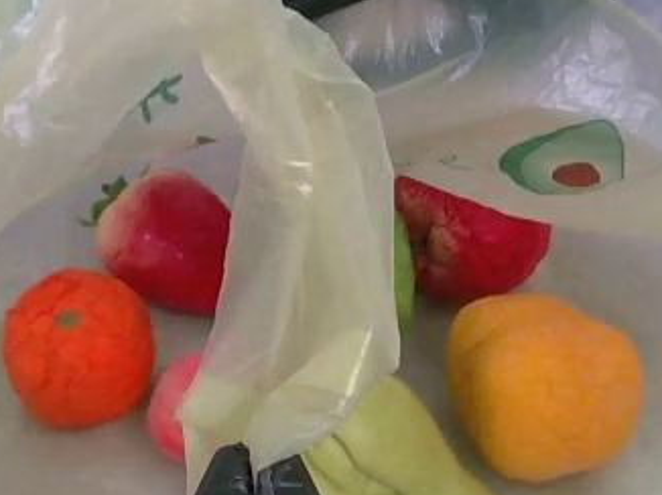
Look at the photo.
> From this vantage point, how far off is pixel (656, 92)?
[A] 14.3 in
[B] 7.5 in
[B] 7.5 in
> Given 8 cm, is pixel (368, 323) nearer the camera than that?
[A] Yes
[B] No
[B] No
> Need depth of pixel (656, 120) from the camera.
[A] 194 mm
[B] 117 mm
[A] 194 mm
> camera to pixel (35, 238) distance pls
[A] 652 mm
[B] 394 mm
[B] 394 mm
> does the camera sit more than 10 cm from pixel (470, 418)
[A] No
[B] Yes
[B] Yes
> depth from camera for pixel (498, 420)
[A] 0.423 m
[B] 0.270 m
[B] 0.270 m
